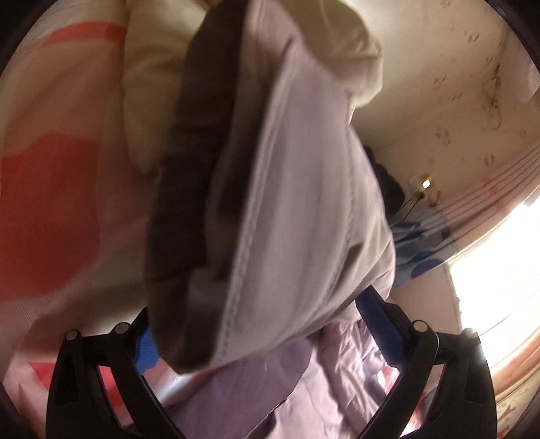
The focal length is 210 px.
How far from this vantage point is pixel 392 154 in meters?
0.995

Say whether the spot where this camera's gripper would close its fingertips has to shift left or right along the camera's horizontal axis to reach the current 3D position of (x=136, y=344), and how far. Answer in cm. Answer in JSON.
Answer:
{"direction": "left", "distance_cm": 5.0}

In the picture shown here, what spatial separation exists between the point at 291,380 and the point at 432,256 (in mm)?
976

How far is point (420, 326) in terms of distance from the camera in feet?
0.201

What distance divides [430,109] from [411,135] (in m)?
0.222

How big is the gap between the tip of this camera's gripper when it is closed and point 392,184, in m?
0.966

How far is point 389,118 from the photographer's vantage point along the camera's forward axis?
2.373 ft

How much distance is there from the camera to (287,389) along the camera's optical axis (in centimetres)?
19.4

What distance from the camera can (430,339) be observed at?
0.172 ft

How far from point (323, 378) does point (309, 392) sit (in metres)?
0.052

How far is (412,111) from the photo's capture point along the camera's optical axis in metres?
0.714

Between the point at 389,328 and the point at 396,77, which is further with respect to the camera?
the point at 396,77

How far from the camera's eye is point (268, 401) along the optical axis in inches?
6.40

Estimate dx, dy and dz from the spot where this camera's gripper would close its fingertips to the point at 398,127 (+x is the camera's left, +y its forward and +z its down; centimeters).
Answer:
(-65.0, 69.4, -53.9)

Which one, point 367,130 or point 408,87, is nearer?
point 408,87

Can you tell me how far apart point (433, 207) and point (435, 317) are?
2.121 feet

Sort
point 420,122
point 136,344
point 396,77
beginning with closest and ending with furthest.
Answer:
point 136,344 → point 396,77 → point 420,122

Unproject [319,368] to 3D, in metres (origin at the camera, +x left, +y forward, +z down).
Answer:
(-0.079, 0.269, 0.226)

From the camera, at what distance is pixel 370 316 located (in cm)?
8.5

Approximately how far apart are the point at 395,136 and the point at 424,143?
209 millimetres

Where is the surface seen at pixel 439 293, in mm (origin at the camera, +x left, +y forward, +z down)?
(-961, 845, 380)

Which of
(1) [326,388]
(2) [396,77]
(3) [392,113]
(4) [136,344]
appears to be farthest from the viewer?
(3) [392,113]

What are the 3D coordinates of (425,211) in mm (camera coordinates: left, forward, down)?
(-794, 849, -76)

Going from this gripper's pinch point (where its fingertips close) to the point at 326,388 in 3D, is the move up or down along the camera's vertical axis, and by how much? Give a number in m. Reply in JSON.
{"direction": "down", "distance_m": 0.229}

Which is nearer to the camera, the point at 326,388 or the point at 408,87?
the point at 326,388

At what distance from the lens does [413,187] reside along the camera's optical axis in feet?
3.028
